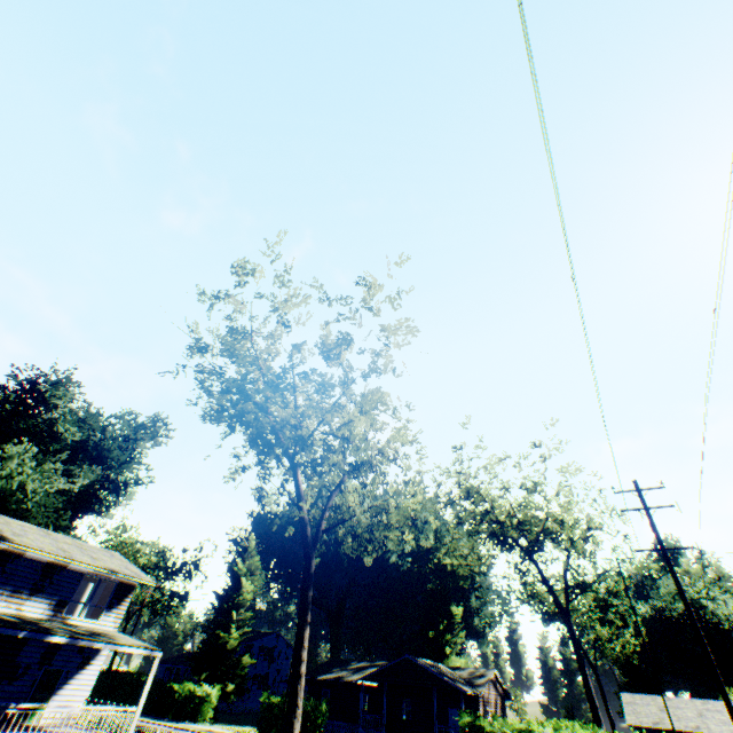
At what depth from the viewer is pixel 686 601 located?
14031 millimetres

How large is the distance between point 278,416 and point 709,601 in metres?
75.6

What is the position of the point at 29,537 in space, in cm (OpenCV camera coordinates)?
(-1982, 1006, 2153)

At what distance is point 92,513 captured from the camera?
40531mm

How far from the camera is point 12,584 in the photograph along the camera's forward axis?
1977 centimetres

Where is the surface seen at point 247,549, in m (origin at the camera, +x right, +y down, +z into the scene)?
(-16.40, 25.28, 50.72)

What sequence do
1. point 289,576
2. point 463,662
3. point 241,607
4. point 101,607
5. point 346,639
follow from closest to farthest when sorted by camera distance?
point 101,607
point 241,607
point 463,662
point 289,576
point 346,639

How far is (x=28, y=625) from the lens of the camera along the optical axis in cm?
1694

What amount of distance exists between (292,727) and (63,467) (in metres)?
34.3

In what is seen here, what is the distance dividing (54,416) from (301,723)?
129 ft

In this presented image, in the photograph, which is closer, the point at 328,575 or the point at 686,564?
the point at 328,575

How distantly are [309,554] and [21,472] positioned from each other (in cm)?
3162

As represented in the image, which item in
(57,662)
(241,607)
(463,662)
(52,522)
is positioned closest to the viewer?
(57,662)

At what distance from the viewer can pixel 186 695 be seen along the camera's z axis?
37.4 m

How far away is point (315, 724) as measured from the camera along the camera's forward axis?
98.7 ft

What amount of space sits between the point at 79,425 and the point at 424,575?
5245 cm

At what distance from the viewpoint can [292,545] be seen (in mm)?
67438

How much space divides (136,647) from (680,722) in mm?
42319

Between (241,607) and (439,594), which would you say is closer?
(241,607)

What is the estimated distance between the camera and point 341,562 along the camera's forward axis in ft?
199

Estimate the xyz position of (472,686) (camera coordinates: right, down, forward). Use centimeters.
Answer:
(1042, 3150, 3606)

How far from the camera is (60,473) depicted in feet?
114
